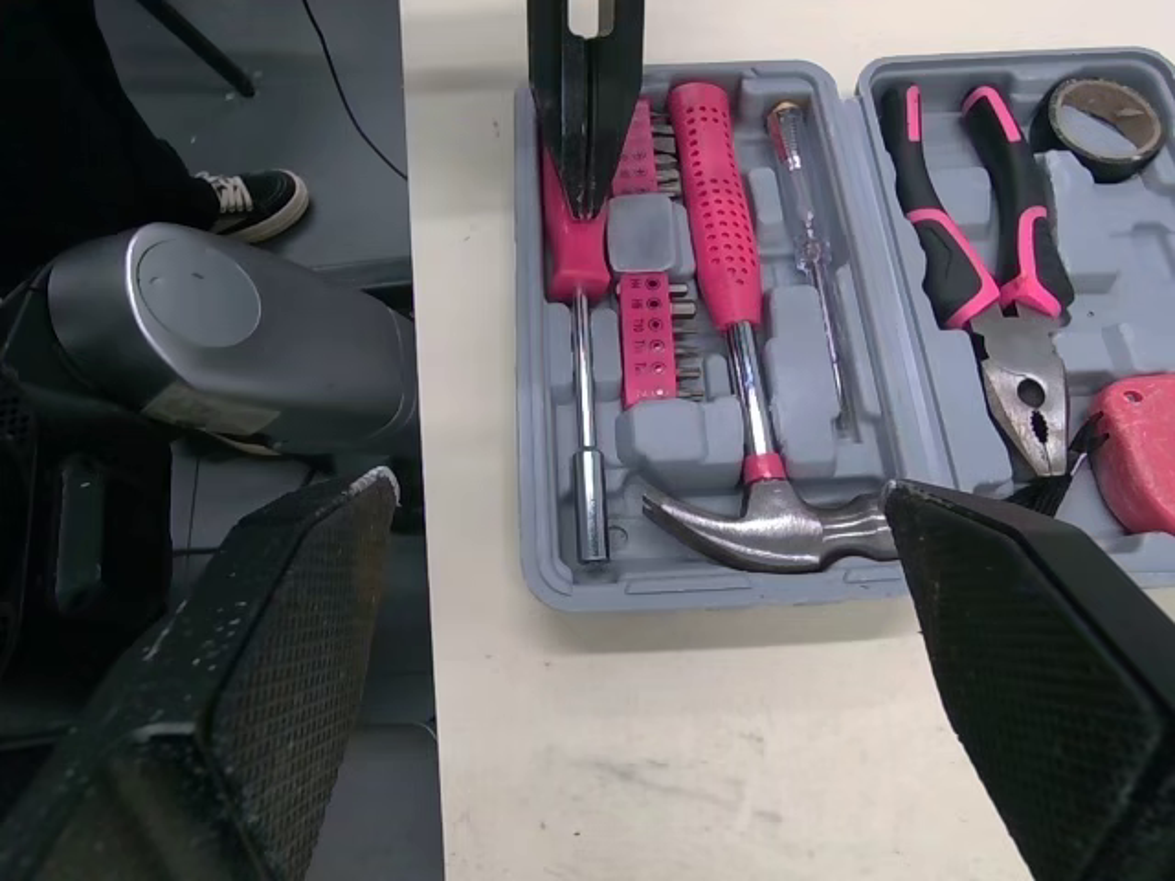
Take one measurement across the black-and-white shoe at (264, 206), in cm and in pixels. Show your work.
Real size ≈ 12.2 cm
Endpoints: (220, 208), (308, 205)
Size in pixels = sqrt((308 - 220)^2 + (208 - 205)^2) = 88 px
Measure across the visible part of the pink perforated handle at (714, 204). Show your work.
Real size ≈ 2.0 cm
Endpoints: (688, 209), (746, 199)
Size in pixels = sqrt((746 - 688)^2 + (209 - 199)^2) = 59 px
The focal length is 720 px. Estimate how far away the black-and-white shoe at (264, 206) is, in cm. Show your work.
Distance = focal length * real size / size in pixels = 720 * 12.2 / 88 = 99.8 cm
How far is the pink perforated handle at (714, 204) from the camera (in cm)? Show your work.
Distance = focal length * real size / size in pixels = 720 * 2.0 / 59 = 24.4 cm
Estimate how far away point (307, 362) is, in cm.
35.0
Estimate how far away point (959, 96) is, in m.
0.270
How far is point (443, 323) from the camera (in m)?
0.249
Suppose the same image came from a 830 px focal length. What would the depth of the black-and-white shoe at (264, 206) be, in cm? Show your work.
Distance = focal length * real size / size in pixels = 830 * 12.2 / 88 = 115.1 cm
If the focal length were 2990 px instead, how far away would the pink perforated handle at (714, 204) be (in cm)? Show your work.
Distance = focal length * real size / size in pixels = 2990 * 2.0 / 59 = 101.4 cm
